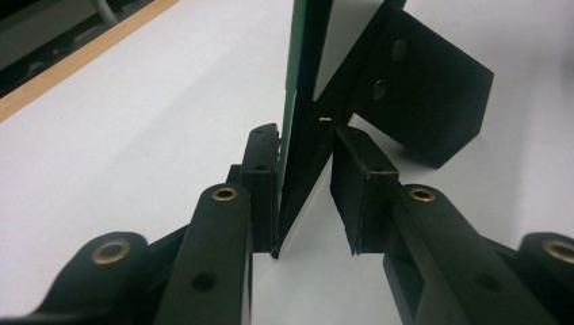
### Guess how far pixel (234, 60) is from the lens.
0.304m

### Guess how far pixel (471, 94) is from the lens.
0.163m

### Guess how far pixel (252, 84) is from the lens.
0.275m

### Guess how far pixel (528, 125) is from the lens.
0.206m

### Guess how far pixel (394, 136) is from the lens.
0.169m

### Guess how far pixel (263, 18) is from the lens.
0.353m

